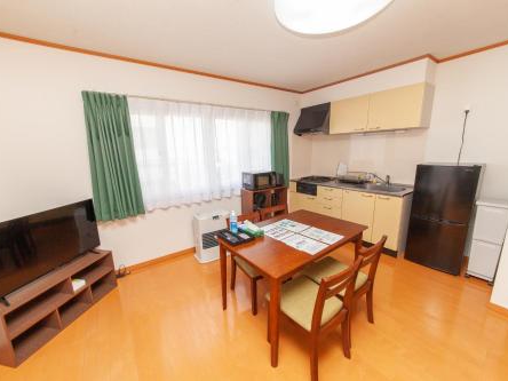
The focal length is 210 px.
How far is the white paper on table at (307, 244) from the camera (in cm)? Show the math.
Endpoints: (281, 239), (328, 246)
Real span ≈ 37.2 cm
Span in pixels = sqrt((328 - 281)^2 + (246 - 239)^2) = 48 px
Depth = focal length * real span / span in pixels = 210 * 37.2 / 48 = 162.8 cm
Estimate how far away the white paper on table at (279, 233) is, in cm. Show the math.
Endpoints: (264, 232), (293, 233)
Real span ≈ 26.2 cm
Span in pixels = sqrt((293 - 264)^2 + (233 - 232)^2) = 29 px
Depth = focal length * real span / span in pixels = 210 * 26.2 / 29 = 189.7 cm
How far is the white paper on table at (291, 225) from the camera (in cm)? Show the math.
Endpoints: (277, 221), (306, 229)
Real span ≈ 28.7 cm
Span in pixels = sqrt((306 - 277)^2 + (229 - 221)^2) = 30 px
Depth = focal length * real span / span in pixels = 210 * 28.7 / 30 = 200.9 cm
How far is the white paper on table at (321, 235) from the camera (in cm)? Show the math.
Endpoints: (303, 229), (339, 240)
Real span ≈ 31.5 cm
Span in pixels = sqrt((339 - 303)^2 + (240 - 229)^2) = 38 px
Depth = focal length * real span / span in pixels = 210 * 31.5 / 38 = 174.1 cm
